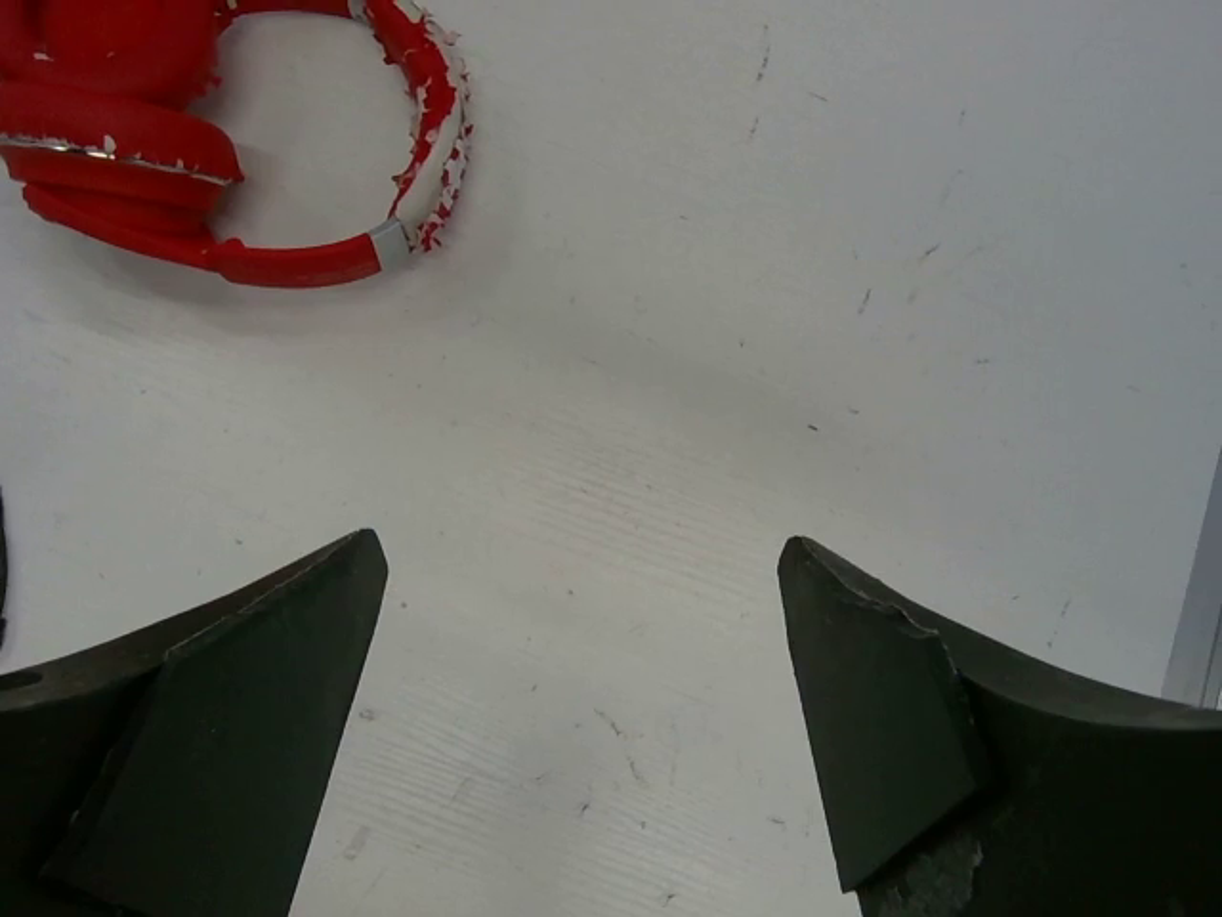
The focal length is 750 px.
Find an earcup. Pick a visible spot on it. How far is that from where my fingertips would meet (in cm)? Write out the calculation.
Where the fingertips would meet: pixel (579, 553), depth ≈ 14.9 cm
Earcup: pixel (134, 163), depth ≈ 28.9 cm
Forward = object depth - fingertip depth = 28.9 - 14.9 = 14.0 cm
Right of the fingertips ≈ -18.1 cm
Down from the fingertips ≈ -13.7 cm
Distance = sqrt(forward^2 + right^2 + down^2) = sqrt(14.0^2 + (-18.1)^2 + (-13.7)^2) = 26.7 cm
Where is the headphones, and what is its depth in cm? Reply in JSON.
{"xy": [100, 77], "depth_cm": 29.5}
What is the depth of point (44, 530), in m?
0.323
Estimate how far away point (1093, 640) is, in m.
0.341
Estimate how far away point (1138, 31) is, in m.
0.397
